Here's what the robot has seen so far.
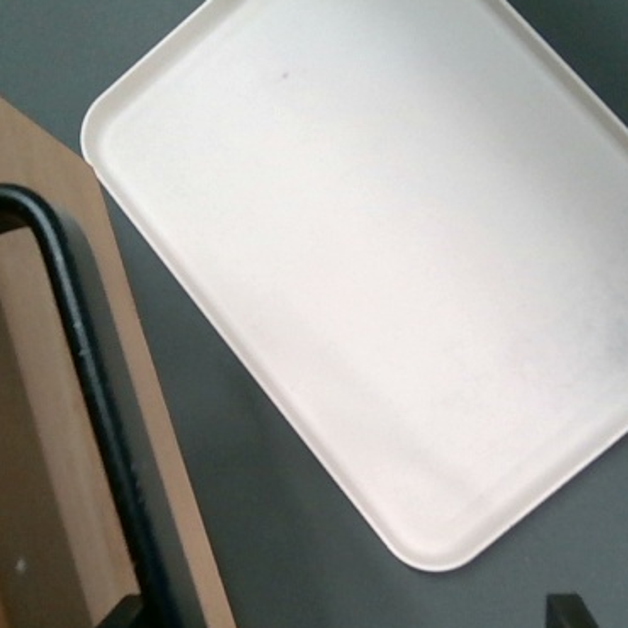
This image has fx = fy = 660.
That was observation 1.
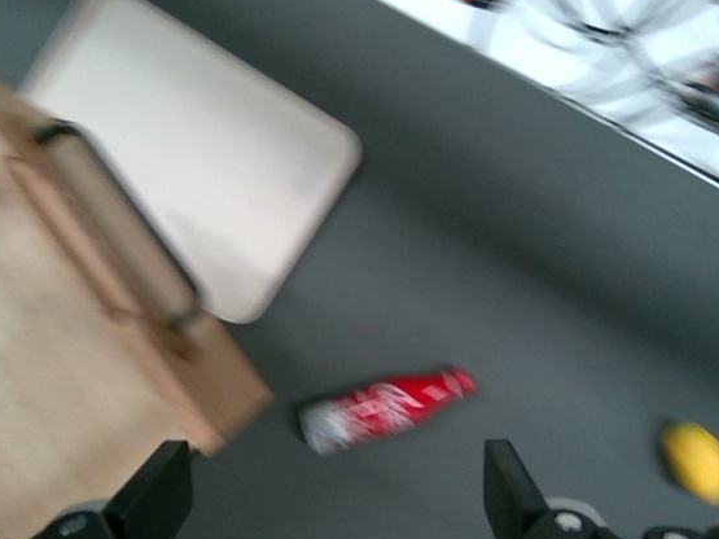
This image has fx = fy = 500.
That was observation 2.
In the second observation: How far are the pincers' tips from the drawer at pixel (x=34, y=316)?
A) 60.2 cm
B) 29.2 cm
B) 29.2 cm
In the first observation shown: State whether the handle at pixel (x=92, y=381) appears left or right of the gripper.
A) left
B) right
A) left
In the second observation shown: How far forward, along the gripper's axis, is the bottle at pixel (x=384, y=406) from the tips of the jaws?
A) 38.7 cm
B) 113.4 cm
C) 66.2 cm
A) 38.7 cm
